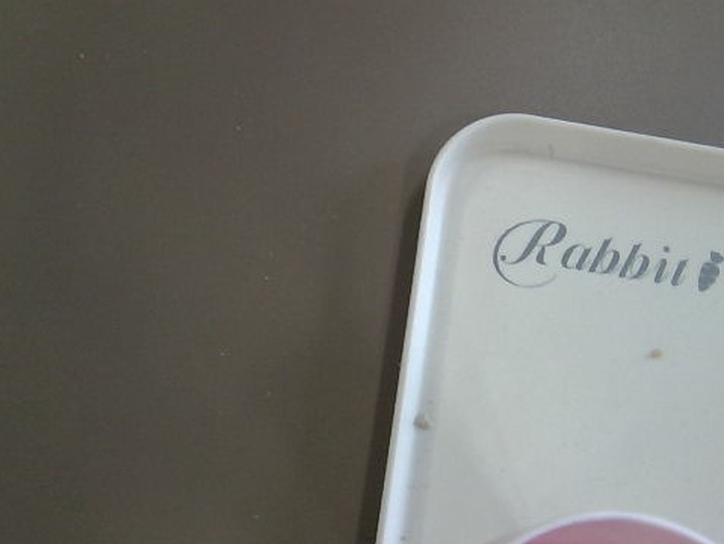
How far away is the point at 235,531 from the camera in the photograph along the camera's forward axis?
0.749 ft

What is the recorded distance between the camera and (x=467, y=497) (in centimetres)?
23.5

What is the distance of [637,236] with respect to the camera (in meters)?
0.265

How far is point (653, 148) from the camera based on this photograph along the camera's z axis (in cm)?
26.7

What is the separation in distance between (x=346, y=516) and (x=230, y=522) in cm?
3.8

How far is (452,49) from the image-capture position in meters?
0.282

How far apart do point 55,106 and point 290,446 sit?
0.152 meters

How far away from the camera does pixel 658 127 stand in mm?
280

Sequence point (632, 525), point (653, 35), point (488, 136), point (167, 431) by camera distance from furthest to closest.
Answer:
point (653, 35) → point (488, 136) → point (167, 431) → point (632, 525)

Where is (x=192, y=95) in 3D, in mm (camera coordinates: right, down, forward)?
(-64, -66, 269)

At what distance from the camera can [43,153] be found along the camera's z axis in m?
0.259

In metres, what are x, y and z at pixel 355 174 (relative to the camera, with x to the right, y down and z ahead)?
(-0.002, -0.036, 0.265)

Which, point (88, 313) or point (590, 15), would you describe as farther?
point (590, 15)

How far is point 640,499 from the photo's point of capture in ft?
0.780

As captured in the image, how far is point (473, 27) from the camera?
0.938ft

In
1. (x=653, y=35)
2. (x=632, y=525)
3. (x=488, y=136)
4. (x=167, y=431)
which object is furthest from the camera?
(x=653, y=35)

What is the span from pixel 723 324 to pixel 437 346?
0.355 feet

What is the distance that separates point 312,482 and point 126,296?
91 millimetres

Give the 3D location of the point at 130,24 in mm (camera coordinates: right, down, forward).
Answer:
(-88, -94, 275)

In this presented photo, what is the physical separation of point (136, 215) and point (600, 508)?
0.632 ft

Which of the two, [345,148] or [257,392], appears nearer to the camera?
[257,392]

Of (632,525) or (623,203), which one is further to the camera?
(623,203)

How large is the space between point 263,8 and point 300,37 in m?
0.019
